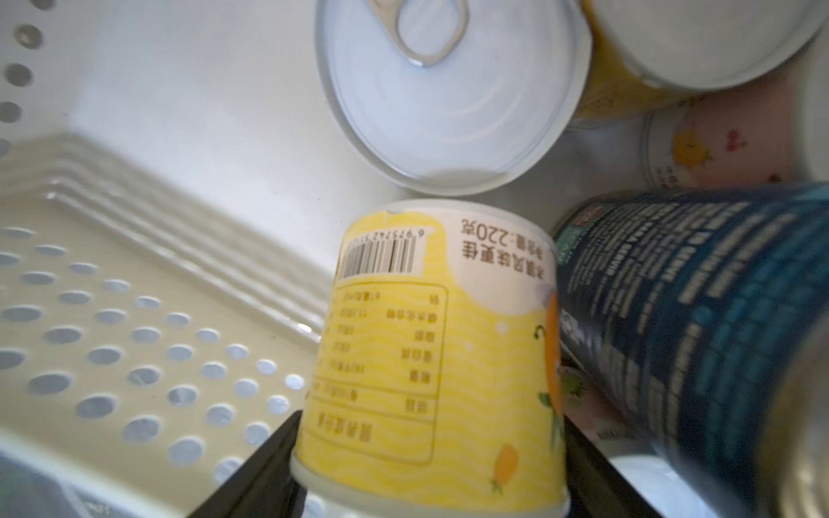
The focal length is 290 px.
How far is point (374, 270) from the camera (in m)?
0.074
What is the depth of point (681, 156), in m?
0.122
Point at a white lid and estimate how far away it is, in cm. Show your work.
Position in the image: (453, 124)
Edges: (328, 97), (579, 97)
Span in pixels = 579 - 328 = 251 px
Physical span ~ 7.5 cm
Distance = focal length * physical span / span in pixels = 290 * 7.5 / 251 = 8.7 cm
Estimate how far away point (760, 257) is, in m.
0.061
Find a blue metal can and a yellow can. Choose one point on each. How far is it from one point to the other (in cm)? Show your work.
Blue metal can: at (695, 274), depth ~ 7.1 cm
Yellow can: at (433, 425), depth ~ 6.1 cm
Gap in the image plane ~ 7.1 cm
Depth gap = 7.1 - 6.1 = 1.0 cm
Distance = sqrt(gap in the image plane**2 + depth gap**2) = sqrt(7.1**2 + 1.0**2) = 7.2 cm
